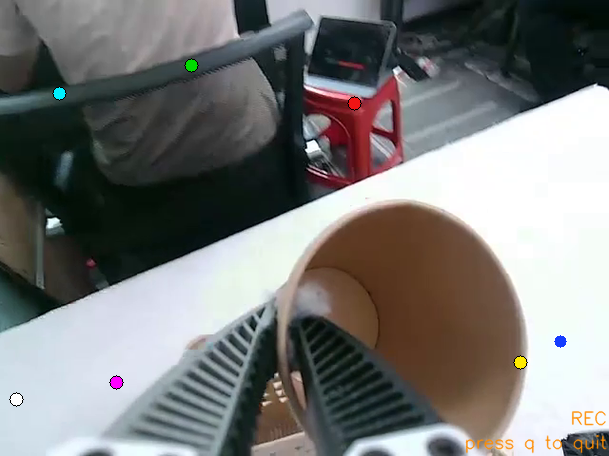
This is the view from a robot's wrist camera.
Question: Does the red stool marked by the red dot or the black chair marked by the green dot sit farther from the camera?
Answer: The red stool.

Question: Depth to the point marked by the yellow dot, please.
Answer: 14.0 centimeters.

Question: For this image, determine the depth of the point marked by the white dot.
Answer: 42.7 centimeters.

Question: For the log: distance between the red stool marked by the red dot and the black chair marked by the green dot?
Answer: 86.9 centimeters.

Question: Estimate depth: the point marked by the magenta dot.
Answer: 42.7 centimeters.

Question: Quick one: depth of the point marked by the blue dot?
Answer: 40.0 centimeters.

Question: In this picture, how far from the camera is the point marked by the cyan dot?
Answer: 50.6 centimeters.

